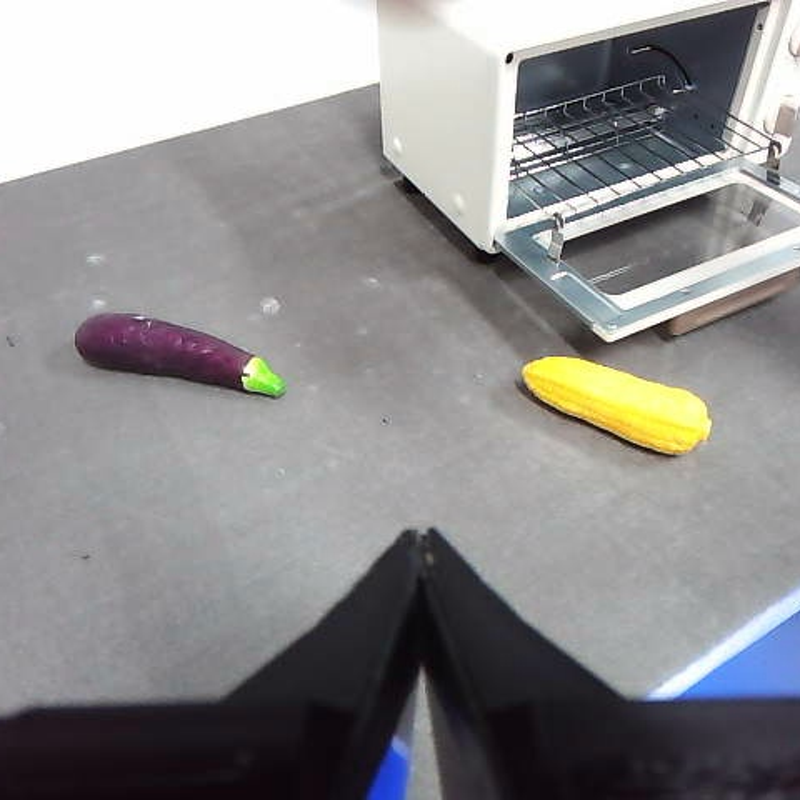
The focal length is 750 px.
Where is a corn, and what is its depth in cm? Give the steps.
Position in the image: (660, 417)
Endpoints: (522, 370), (709, 433)
Span in pixels = √((709 − 522)² + (433 − 370)²) = 197 px
Real span ≈ 13.4 cm
Depth = focal length × real span / span in pixels = 750 × 13.4 / 197 = 51.0 cm
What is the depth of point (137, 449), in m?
0.540
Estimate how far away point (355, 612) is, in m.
0.098
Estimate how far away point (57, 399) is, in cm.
57.6
